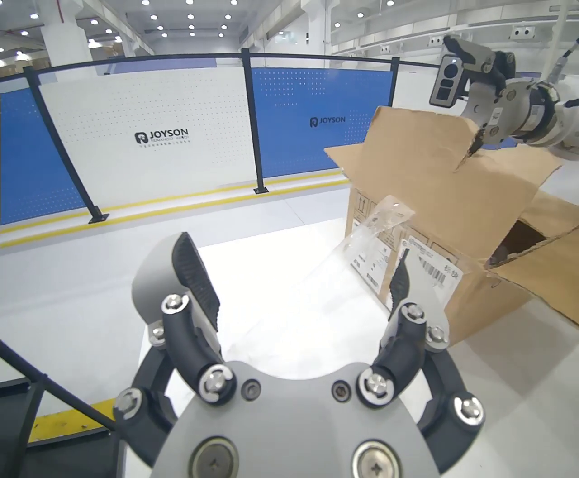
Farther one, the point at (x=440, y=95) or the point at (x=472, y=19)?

point at (x=472, y=19)

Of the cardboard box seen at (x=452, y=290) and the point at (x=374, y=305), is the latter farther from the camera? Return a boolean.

True

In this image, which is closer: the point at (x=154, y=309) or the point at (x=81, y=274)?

point at (x=154, y=309)

